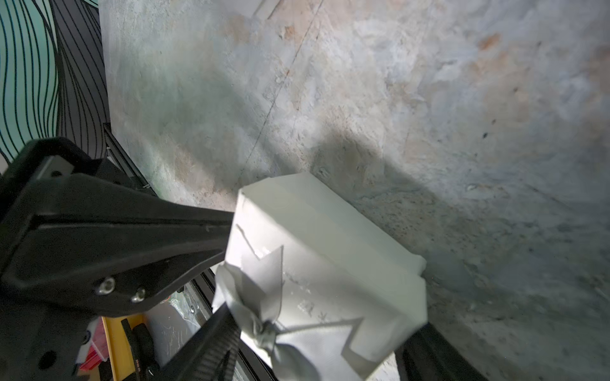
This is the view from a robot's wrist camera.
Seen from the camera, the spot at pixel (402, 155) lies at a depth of 3.6 in.
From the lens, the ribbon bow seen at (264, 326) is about 3.3 in away.
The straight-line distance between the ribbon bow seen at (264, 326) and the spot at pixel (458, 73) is 4.5 in.
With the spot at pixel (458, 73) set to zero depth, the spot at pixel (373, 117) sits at 0.8 in.
